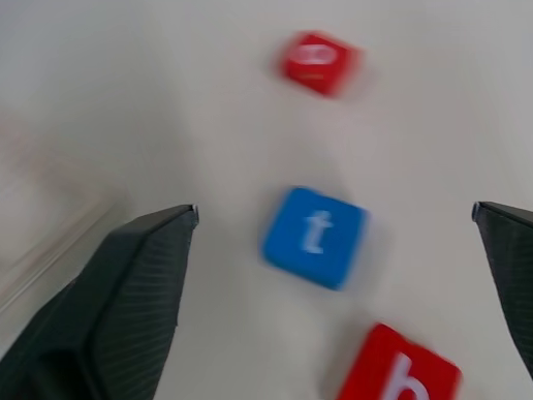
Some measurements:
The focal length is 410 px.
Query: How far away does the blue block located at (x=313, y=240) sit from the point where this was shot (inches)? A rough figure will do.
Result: 6 inches
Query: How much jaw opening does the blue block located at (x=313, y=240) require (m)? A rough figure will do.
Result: 0.03 metres
